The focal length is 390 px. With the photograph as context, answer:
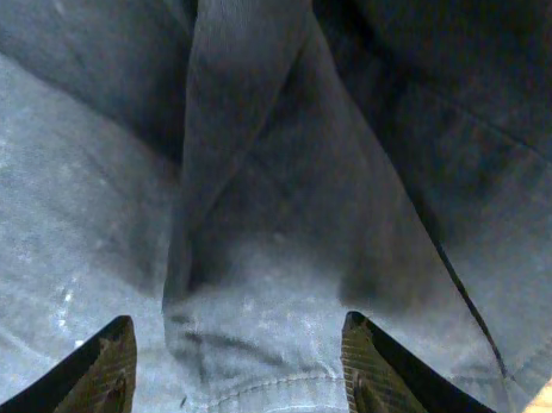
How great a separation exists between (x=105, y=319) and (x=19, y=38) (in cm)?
8.1

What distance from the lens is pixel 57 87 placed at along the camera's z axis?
9.1 cm

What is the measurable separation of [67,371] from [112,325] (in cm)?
2.0

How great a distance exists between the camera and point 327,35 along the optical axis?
9.4cm

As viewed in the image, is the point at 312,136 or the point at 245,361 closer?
the point at 312,136

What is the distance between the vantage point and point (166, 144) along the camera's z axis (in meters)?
0.098

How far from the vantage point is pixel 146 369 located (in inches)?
4.74

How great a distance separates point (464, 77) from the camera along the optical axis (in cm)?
10.2

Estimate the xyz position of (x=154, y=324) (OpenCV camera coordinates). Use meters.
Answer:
(-0.037, 0.036, 0.115)

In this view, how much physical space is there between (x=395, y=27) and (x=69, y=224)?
0.324 ft

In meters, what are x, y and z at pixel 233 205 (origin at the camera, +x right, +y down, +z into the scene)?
(-0.012, 0.000, 0.102)

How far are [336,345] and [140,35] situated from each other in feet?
0.352

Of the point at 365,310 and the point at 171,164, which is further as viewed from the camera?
the point at 365,310

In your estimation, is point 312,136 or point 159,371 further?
point 159,371

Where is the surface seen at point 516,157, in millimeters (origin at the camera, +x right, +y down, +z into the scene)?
(66, -13, 113)

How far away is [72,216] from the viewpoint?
103 mm

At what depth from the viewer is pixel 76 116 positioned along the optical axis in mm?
95

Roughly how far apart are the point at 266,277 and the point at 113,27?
7.6 cm

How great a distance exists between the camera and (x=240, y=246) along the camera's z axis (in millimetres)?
106

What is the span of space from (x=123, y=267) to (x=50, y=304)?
0.087 ft

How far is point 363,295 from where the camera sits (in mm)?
118
